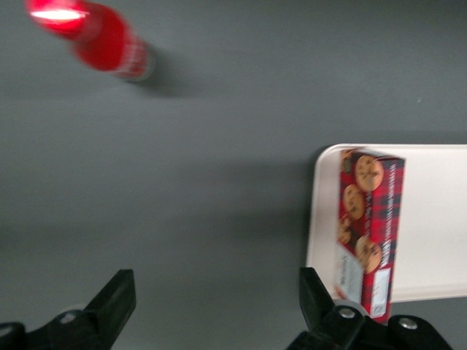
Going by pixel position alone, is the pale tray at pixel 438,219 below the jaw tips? no
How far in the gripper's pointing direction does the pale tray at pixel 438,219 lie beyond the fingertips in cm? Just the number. 27.6
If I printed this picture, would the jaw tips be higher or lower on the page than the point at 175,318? higher
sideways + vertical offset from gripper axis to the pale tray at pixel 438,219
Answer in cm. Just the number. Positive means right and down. (+33.7, +5.8)
